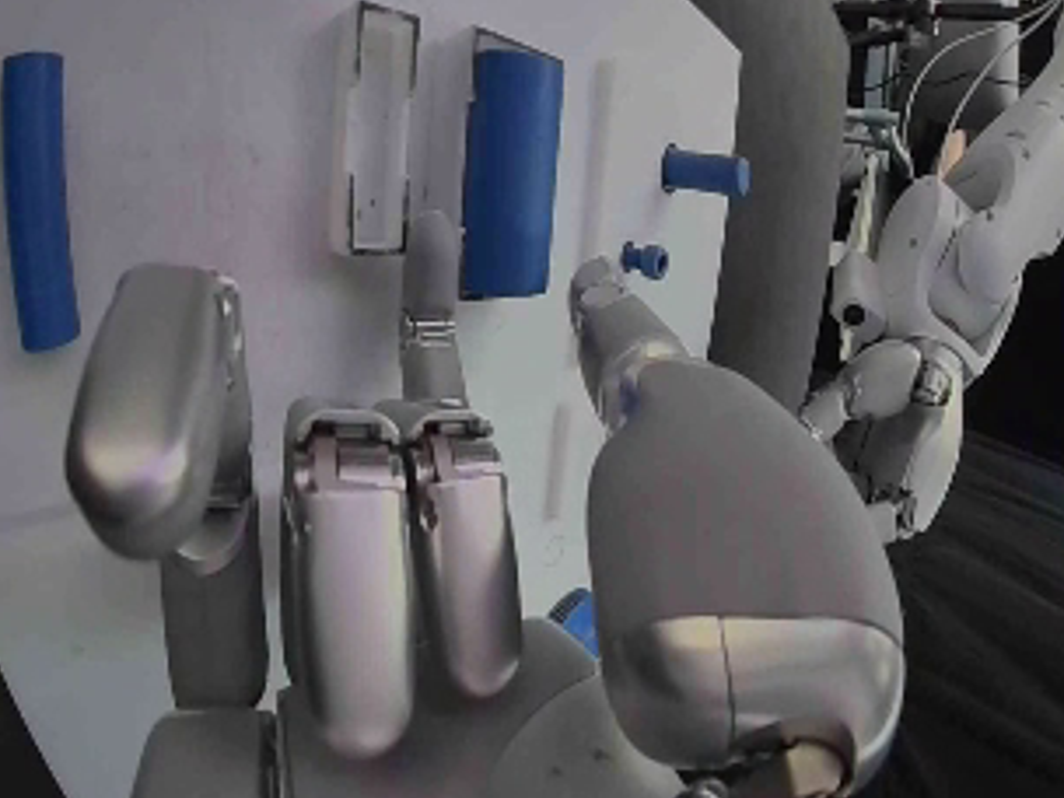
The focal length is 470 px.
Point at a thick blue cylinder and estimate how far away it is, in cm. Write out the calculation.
Position in the image: (512, 124)
Opposite edges: (467, 171), (554, 177)
Apparent size = sqrt((554 - 467)^2 + (177 - 171)^2) = 87 px
Actual size: about 2.6 cm
Distance from the camera = focal length * actual size / apparent size = 470 * 2.6 / 87 = 14.0 cm
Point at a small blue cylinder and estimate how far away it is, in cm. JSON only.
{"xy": [684, 169], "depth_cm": 21.7}
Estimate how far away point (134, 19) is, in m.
0.080
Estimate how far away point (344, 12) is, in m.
0.116
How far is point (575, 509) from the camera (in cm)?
24.1
